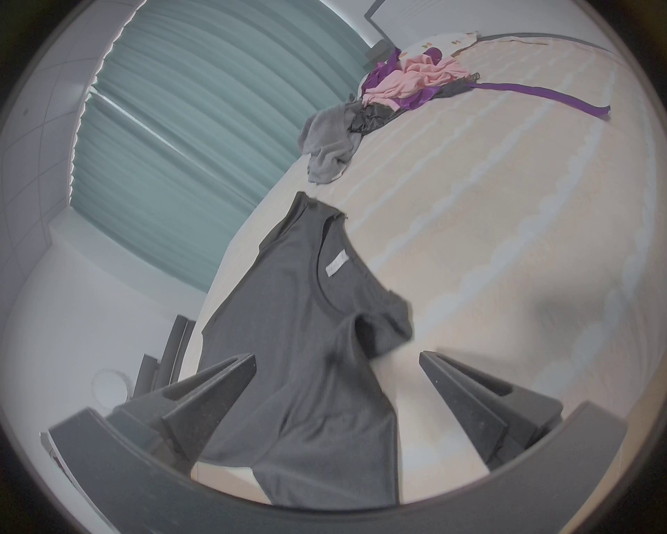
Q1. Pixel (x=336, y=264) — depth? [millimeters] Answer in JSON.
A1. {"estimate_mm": 212}

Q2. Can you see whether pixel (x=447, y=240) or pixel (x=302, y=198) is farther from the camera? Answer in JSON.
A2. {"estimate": "pixel (x=302, y=198)"}

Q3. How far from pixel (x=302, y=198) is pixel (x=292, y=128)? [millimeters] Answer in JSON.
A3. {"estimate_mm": 1303}

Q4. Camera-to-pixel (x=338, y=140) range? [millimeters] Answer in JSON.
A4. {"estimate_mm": 370}

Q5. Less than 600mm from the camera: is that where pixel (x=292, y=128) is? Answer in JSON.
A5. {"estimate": false}

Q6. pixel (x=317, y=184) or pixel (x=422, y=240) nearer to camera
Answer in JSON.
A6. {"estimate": "pixel (x=422, y=240)"}

